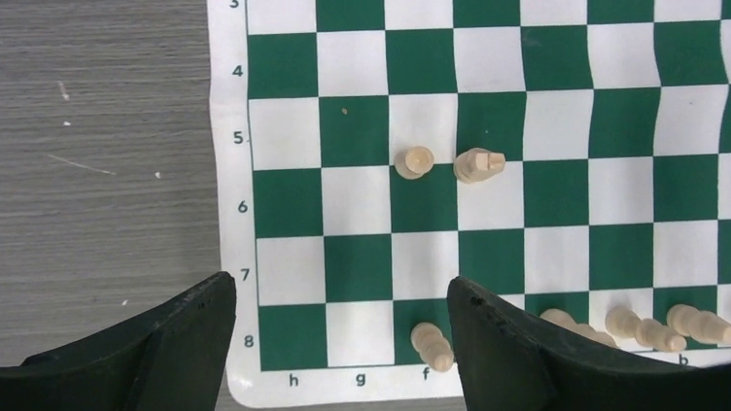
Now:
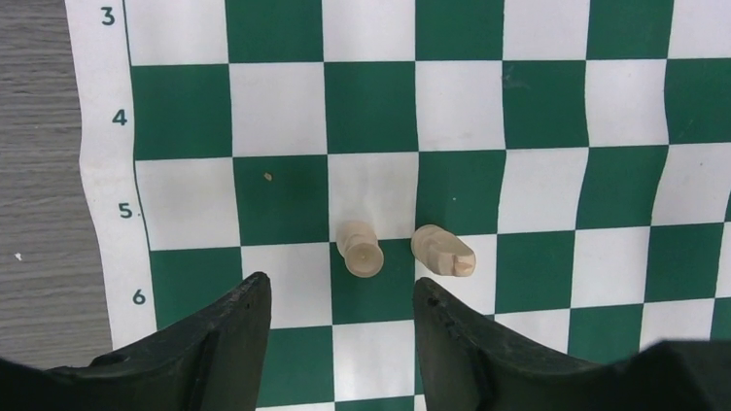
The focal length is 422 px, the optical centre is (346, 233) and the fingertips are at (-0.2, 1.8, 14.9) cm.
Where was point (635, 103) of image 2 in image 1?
[629, 55]
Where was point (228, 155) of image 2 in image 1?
[315, 96]
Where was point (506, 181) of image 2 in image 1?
[528, 117]
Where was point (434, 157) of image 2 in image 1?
[469, 98]
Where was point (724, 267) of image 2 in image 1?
[723, 193]
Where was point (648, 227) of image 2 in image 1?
[651, 157]
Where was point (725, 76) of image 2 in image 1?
[705, 34]
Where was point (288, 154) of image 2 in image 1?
[359, 94]
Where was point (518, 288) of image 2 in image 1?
[543, 207]
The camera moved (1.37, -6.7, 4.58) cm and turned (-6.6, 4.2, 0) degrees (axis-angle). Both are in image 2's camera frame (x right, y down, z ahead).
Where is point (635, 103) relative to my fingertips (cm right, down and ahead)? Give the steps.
Same point in image 1: (629, 55)
Lens distortion: small
With the camera's turn undone = (629, 55) rotated by (6.6, -4.2, 0) degrees = (600, 5)
Parallax in y = 5 - 103 = -98 px
Pixels from centre = 5 - 233 = -228 px
Depth = (focal length · move down - pixels from centre · move ahead) / parallax = (422 · (-6.7) - (-228) · 4.58) / (-98) = (-2827.4 - (-1044.24)) / (-98) = -1783.16 / (-98) = 18.2 cm
Right of the camera ≈ 12.6 cm
Down from the camera ≈ -5.7 cm
Offset = (right, down, depth) - fingertips = (12.6, -5.7, 18.2) - (-0.2, 1.8, 14.9) = (12.8, -7.5, 3.3) cm
Would closing now pinch that exact spot? no
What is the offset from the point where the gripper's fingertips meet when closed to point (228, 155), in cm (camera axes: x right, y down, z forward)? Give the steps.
Same point in image 1: (315, 96)
Lens distortion: small
With the camera's turn undone = (315, 96) rotated by (6.6, -4.2, 0) degrees = (281, 38)
Parallax in y = 38 - 155 = -117 px
Pixels from centre = 38 - 233 = -195 px
Depth = (focal length · move down - pixels from centre · move ahead) / parallax = (422 · (-6.7) - (-195) · 4.58) / (-117) = (-2827.4 - (-893.1)) / (-117) = -1934.3 / (-117) = 16.5 cm
Right of the camera = (x - centre x) · depth / focal length = (228 - 346) · 16.5 / 422 = -4.6 cm
Down from the camera = (y - centre y) · depth / focal length = (155 - 233) · 16.5 / 422 = -3.0 cm
Offset = (right, down, depth) - fingertips = (-4.6, -3.0, 16.5) - (-0.2, 1.8, 14.9) = (-4.4, -4.8, 1.6) cm
Would closing now pinch that exact spot? no
